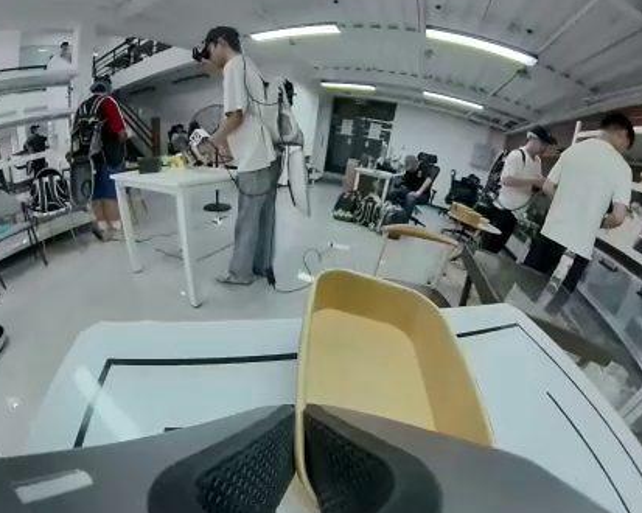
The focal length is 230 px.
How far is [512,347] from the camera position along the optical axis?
0.851ft

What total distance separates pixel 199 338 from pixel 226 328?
2.7cm

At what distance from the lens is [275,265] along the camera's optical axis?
2.049 m

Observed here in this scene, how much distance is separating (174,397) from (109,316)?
1.609m

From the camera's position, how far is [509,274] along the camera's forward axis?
3.129 ft

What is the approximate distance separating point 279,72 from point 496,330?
5703 millimetres

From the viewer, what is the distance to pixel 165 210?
2.956m

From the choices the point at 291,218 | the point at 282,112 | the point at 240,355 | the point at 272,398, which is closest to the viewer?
the point at 272,398

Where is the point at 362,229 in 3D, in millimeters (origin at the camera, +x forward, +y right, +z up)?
(3399, 604, 395)

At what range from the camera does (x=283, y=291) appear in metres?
1.713

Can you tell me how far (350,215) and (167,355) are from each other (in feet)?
11.920

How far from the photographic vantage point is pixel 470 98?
167.18 inches

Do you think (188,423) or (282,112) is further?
(282,112)

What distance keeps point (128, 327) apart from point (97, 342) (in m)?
0.034

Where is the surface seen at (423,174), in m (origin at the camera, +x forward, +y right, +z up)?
(3.659, 1.657, 1.339)

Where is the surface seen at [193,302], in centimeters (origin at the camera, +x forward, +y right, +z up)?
(133.6, -80.3, -27.7)

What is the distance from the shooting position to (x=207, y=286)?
159.3cm

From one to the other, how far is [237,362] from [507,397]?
273mm

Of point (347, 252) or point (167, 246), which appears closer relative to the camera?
point (167, 246)

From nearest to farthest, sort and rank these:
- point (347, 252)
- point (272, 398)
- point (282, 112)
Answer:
point (272, 398), point (282, 112), point (347, 252)

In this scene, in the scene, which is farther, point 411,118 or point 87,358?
point 411,118

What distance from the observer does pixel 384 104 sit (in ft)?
17.600

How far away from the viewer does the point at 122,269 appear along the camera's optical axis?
5.197 ft
